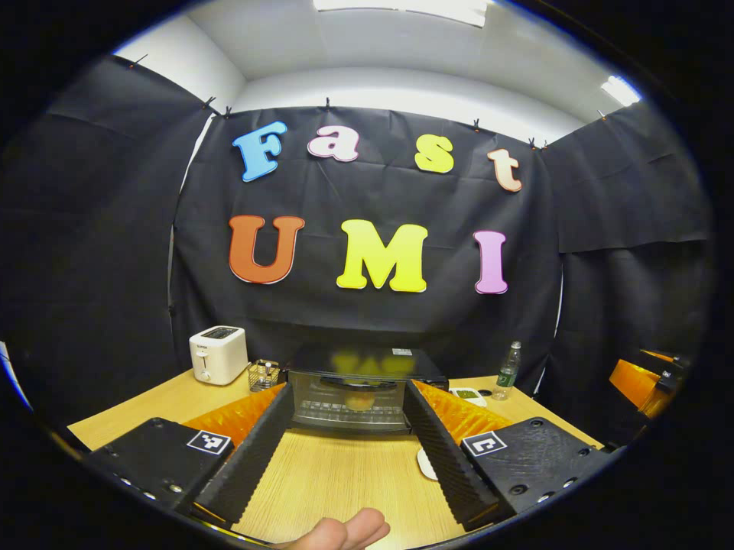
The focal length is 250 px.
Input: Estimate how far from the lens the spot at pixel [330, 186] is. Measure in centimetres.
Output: Roughly 82.5 centimetres from the viewpoint.
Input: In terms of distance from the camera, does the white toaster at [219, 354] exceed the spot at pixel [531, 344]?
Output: No
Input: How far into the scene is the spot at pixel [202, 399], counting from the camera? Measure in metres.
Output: I'd estimate 0.398 metres.
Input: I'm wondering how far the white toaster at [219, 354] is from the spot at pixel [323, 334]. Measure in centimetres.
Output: Estimated: 36.9 centimetres.
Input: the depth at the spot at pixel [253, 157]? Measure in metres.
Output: Somewhere near 0.802 metres.
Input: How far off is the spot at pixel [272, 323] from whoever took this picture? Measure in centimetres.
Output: Approximately 77.9 centimetres.
